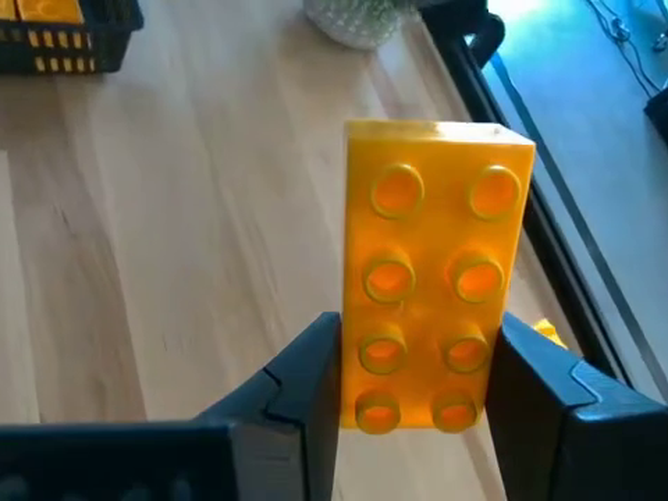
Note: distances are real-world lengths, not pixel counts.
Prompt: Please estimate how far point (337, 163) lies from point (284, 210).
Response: 64 mm

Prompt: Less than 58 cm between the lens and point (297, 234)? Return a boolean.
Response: true

